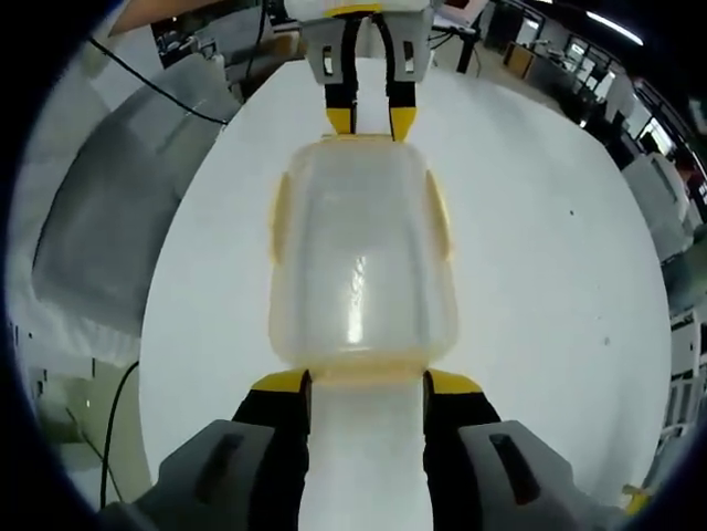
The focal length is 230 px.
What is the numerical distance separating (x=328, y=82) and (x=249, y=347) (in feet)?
0.76

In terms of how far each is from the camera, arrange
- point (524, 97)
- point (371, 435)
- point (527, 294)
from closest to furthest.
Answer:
point (371, 435)
point (527, 294)
point (524, 97)

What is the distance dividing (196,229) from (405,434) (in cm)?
30.5

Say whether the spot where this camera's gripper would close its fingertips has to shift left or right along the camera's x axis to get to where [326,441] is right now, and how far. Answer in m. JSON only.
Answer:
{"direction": "left", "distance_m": 0.042}

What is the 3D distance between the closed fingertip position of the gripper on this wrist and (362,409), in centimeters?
7.2

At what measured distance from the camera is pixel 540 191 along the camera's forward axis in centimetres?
27.0

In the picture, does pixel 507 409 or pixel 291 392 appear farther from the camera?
pixel 507 409

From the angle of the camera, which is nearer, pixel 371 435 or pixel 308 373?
pixel 308 373

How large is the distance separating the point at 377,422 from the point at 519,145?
473mm

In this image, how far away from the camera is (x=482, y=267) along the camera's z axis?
0.712 feet

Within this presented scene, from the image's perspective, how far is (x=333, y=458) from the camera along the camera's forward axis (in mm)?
147

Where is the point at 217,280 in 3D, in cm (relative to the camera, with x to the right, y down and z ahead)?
(-14.6, 1.2, 20.2)

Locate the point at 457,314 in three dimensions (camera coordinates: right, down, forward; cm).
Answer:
(8.5, 4.1, 19.6)

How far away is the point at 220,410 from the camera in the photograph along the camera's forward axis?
0.15m

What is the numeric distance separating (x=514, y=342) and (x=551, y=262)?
124mm

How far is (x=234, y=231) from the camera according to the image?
0.22m

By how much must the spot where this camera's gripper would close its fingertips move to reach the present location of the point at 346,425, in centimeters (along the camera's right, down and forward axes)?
(-2.5, 7.2, 3.3)

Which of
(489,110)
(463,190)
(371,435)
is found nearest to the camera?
(371,435)

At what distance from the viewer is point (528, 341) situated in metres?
0.19

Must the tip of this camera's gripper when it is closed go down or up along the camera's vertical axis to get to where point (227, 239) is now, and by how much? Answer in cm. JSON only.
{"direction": "up", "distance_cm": 8.7}

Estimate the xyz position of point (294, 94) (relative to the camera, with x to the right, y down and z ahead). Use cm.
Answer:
(-13.1, -33.2, 34.1)

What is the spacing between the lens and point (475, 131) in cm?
31.3

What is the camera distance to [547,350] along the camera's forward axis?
0.18 metres

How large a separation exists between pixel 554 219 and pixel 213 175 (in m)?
0.49

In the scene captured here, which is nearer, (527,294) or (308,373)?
(308,373)

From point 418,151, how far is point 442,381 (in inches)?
10.55

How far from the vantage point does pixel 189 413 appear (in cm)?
14.9
